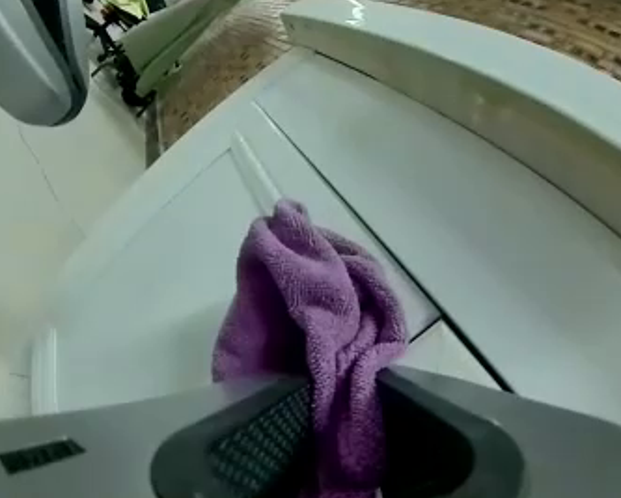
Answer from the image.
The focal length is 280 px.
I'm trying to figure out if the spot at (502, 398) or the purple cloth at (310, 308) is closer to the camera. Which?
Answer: The spot at (502, 398)
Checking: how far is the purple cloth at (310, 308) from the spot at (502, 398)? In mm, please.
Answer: 71 mm
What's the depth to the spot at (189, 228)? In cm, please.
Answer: 24.0 cm
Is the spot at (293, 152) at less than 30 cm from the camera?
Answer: Yes
